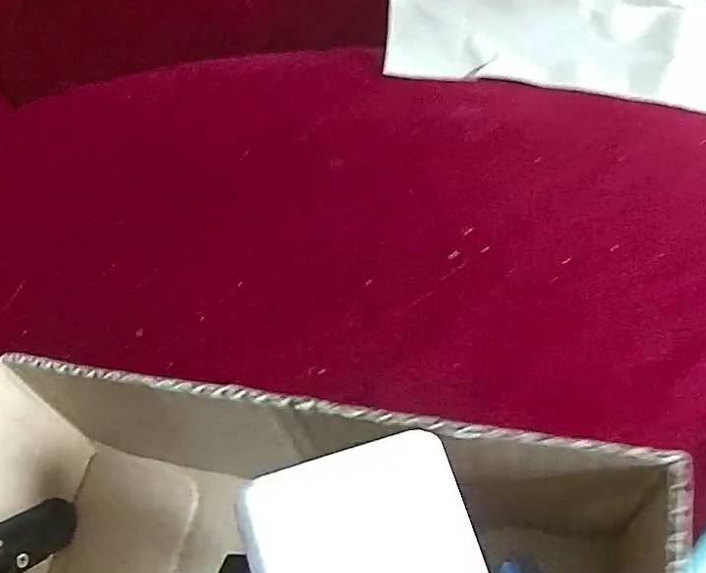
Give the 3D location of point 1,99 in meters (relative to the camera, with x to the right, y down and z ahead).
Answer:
(-0.339, -0.200, 0.500)

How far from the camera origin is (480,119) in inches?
12.22

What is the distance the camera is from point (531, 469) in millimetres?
143

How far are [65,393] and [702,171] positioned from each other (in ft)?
0.984

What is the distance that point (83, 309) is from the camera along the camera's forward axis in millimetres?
279

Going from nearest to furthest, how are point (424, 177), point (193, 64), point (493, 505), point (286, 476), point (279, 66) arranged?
point (286, 476), point (493, 505), point (424, 177), point (279, 66), point (193, 64)

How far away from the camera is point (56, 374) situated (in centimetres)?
17.3

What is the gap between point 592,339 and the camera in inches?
8.70

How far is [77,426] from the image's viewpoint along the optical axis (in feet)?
0.689

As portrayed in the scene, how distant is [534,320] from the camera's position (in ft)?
0.756

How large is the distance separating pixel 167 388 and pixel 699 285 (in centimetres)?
21.2

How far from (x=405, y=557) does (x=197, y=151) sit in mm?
294

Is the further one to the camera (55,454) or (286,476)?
(55,454)

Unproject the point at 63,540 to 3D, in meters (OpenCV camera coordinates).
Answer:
(-0.110, 0.089, 0.191)

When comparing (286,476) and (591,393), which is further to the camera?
(591,393)

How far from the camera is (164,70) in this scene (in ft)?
1.404

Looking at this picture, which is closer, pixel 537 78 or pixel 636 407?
pixel 636 407

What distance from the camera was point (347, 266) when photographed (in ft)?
0.863

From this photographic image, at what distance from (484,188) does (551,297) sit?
0.226 feet

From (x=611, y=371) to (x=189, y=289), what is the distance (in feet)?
0.609

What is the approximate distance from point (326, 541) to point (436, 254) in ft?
0.575

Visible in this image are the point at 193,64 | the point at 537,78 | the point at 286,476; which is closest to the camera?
the point at 286,476

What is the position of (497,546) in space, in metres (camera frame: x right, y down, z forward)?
(0.046, 0.082, 0.175)
